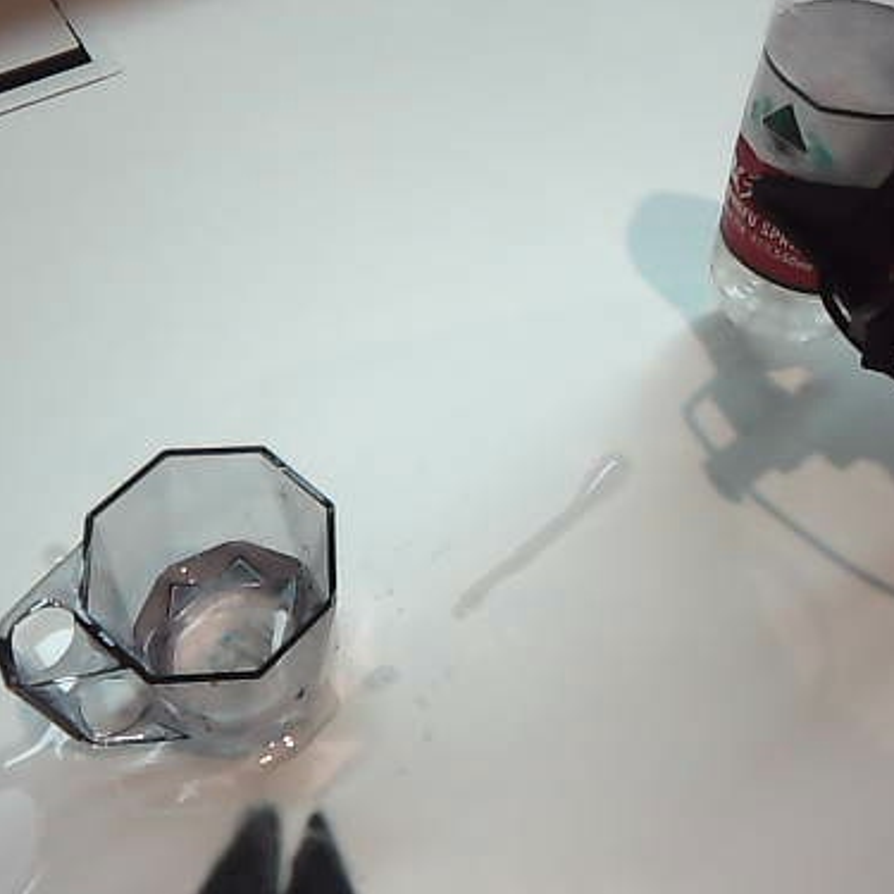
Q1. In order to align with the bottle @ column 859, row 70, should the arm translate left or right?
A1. Right

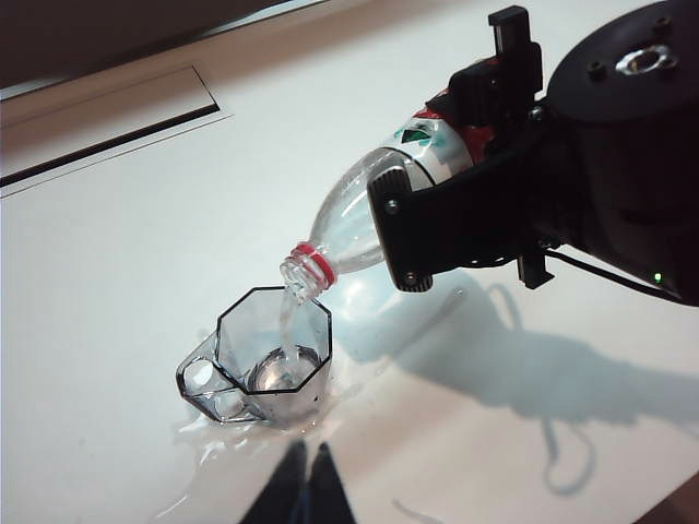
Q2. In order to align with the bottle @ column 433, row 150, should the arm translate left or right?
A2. Right

